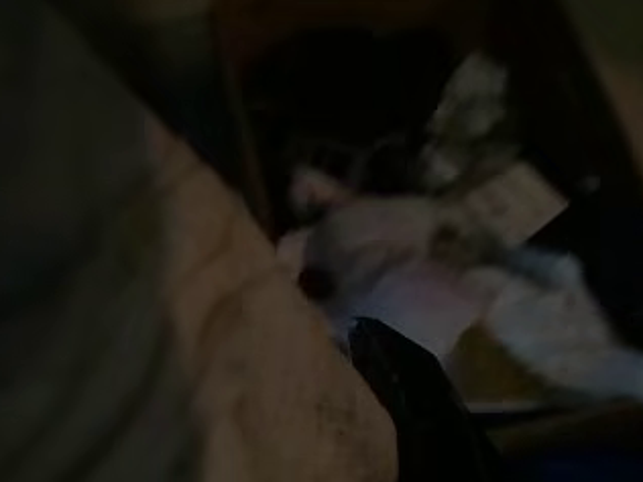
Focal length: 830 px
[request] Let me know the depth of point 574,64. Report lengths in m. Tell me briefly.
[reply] Around 0.751 m.
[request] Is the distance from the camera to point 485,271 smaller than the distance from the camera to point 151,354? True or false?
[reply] False
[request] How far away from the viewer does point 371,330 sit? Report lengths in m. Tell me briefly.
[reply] About 0.107 m.
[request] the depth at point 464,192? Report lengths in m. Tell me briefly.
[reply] Estimated at 0.715 m.
